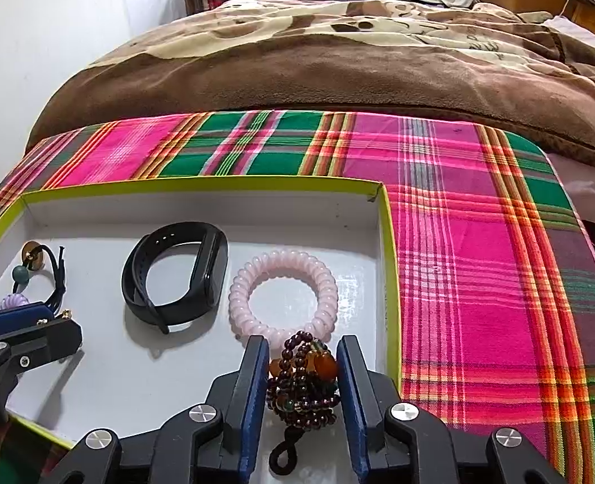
(1) i need the depth for point (28,196)
In centimetres, please. Just the number.
Solution: 21.6
(2) i need the depth for point (526,219)
In centimetres, please. Just the number.
Solution: 19.0
(3) i need the depth for point (248,363)
In centimetres, please. Just the number.
Solution: 9.8
